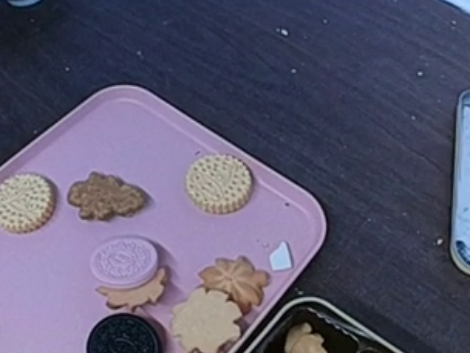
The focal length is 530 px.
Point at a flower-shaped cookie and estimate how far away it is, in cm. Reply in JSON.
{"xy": [237, 277], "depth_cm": 32.1}
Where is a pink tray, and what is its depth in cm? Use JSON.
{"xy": [30, 281], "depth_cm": 32.2}
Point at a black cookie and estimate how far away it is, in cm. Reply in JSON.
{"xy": [122, 339], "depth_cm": 29.0}
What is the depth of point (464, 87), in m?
0.465
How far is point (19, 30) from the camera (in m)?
0.508
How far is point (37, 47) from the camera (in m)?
0.488
